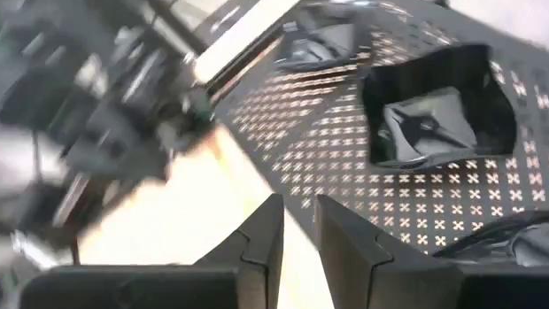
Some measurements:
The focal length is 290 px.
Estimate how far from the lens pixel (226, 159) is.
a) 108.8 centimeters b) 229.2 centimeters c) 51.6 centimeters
c) 51.6 centimeters
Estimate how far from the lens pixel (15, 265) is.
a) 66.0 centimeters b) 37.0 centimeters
a) 66.0 centimeters
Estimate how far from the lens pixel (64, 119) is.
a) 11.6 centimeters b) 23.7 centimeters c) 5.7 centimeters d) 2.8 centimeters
b) 23.7 centimeters
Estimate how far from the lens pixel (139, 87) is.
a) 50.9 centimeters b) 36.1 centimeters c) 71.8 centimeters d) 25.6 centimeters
d) 25.6 centimeters
